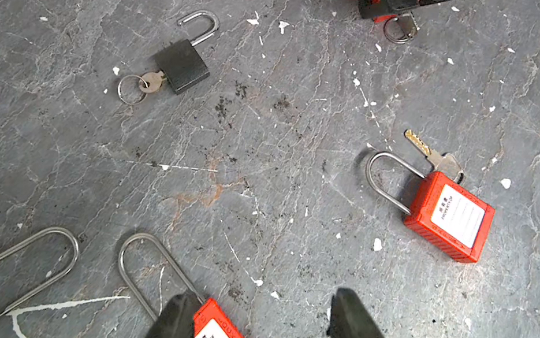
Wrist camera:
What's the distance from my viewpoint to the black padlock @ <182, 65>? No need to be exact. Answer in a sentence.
I'd estimate 27 cm.
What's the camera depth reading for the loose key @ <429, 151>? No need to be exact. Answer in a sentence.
Its depth is about 30 cm.
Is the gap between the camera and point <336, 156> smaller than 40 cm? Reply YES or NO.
YES.
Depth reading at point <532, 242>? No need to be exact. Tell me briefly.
29 cm.
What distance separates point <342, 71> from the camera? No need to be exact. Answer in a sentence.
It's roughly 30 cm from the lens.
